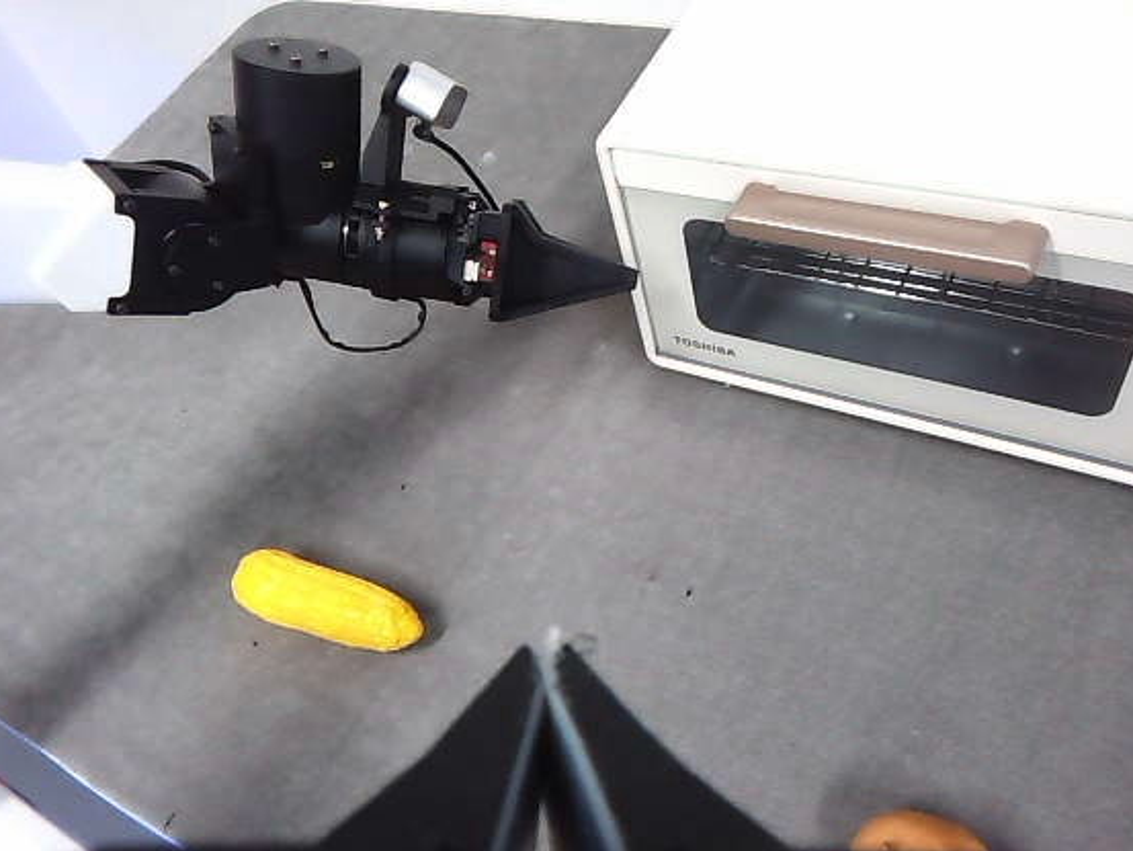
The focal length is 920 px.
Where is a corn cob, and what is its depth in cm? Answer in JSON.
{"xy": [330, 603], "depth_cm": 55.2}
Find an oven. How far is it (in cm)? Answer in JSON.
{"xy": [900, 103], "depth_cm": 42.9}
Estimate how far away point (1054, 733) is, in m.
0.456
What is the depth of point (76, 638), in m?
0.631
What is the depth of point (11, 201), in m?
0.389
